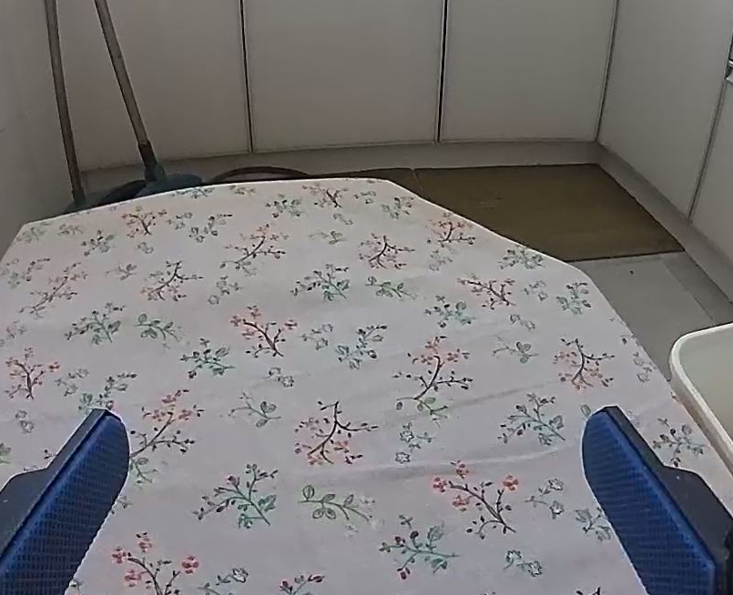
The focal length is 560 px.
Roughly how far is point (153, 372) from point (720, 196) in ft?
3.094

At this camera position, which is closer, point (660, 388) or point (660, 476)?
point (660, 476)

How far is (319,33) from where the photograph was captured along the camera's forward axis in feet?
3.345

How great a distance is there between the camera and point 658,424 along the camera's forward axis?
36.8cm

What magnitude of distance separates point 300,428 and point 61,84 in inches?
31.50

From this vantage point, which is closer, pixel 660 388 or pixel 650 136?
pixel 660 388

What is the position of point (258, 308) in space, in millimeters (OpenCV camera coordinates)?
(-92, 10, 474)

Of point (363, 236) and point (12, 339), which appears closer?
point (12, 339)

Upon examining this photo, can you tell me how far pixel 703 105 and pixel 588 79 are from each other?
0.353 m

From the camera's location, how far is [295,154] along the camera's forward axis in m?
1.197

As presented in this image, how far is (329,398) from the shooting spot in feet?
1.310

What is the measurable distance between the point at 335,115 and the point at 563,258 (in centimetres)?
55.0

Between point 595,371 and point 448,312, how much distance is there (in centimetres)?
13.5

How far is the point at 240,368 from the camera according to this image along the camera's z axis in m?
0.422

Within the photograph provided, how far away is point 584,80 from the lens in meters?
1.156

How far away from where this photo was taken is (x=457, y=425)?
379 millimetres

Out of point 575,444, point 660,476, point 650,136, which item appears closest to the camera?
point 660,476

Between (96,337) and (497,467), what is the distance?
1.101 ft

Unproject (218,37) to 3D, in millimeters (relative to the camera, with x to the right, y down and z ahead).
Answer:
(-291, -505, 990)

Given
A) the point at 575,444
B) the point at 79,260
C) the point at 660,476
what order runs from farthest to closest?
the point at 79,260 > the point at 575,444 > the point at 660,476

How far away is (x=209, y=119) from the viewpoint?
43.11 inches

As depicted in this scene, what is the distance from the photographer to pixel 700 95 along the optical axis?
85.7cm

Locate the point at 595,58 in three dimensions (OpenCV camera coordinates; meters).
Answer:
(0.527, -0.537, 1.124)
